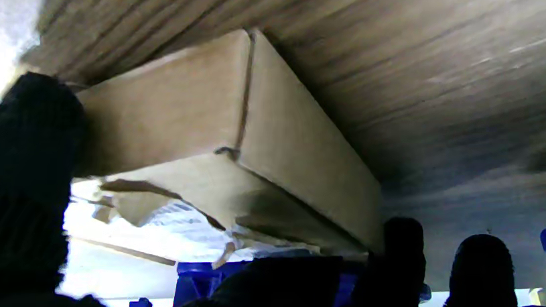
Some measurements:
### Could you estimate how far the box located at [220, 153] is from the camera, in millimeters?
Estimated at 66 millimeters.

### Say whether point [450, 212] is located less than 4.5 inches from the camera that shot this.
no

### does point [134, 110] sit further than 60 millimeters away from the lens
yes

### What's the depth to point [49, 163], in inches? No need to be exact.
Close to 3 inches.

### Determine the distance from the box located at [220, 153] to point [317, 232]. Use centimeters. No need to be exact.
It comes to 5 centimeters.

